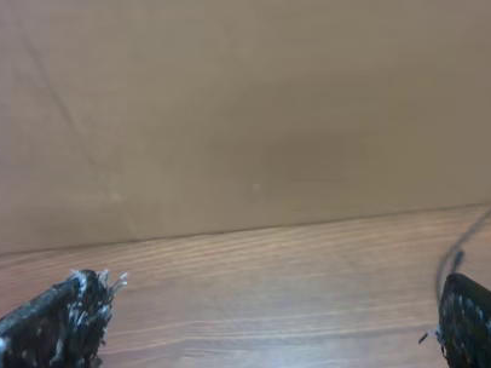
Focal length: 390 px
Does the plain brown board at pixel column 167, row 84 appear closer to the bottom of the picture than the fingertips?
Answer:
No
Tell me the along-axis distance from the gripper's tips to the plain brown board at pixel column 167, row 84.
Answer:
Approx. 31.8 cm
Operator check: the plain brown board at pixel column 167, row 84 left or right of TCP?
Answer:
Left
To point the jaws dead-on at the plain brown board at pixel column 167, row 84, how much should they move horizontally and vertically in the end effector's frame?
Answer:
11.5 cm left; 3.6 cm down
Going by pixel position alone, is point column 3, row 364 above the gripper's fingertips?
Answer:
No
